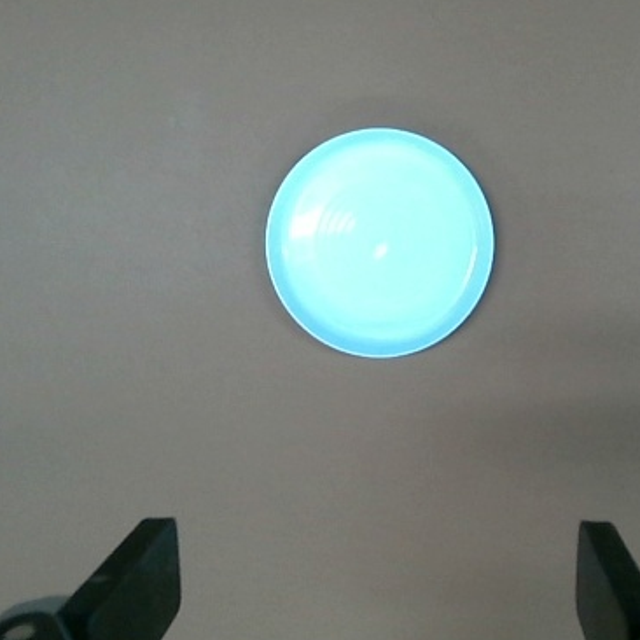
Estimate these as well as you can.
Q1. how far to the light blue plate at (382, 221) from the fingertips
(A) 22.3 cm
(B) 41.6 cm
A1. B

